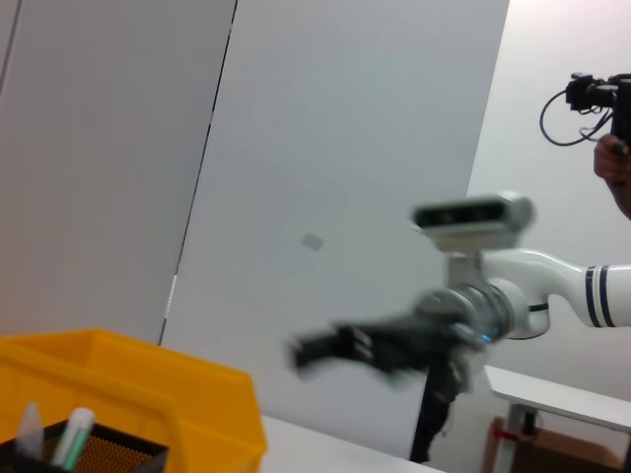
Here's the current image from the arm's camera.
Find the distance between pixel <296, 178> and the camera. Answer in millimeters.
Maybe 867 millimeters.
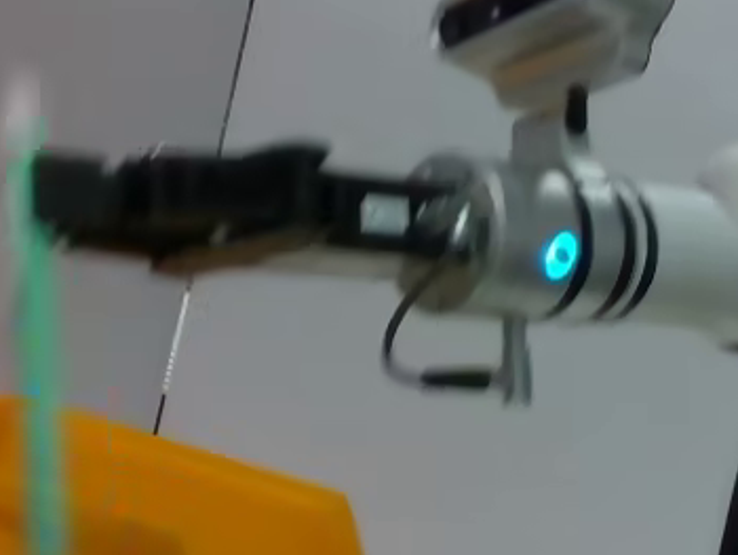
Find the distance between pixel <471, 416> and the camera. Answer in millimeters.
Maybe 847 millimeters.
